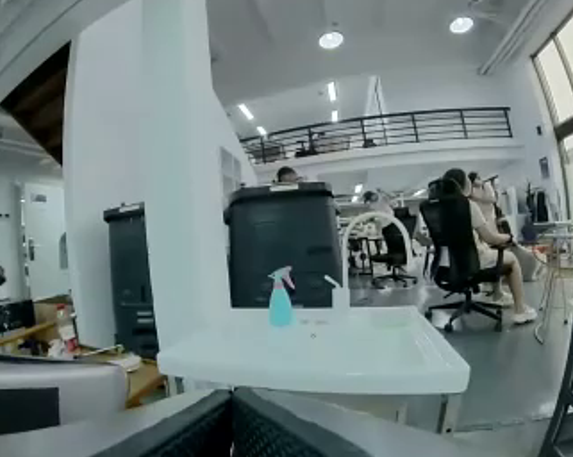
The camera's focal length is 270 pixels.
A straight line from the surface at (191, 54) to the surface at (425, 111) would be 6.25m long.
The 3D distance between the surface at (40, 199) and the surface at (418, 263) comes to 6.11m.
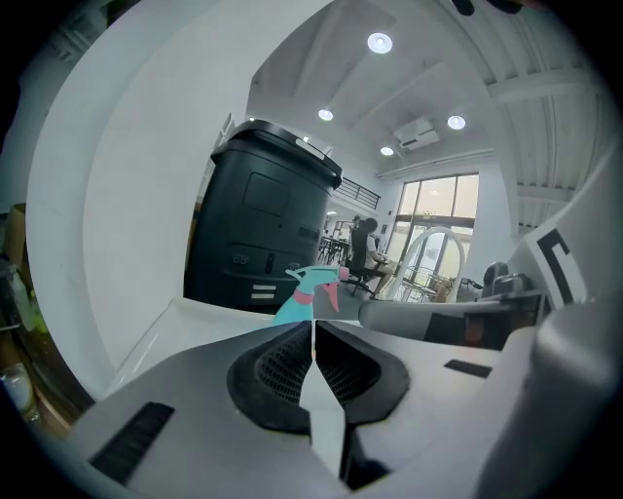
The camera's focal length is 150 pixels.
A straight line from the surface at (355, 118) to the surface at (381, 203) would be 3.75m long.
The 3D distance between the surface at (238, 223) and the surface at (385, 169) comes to 7.16m.
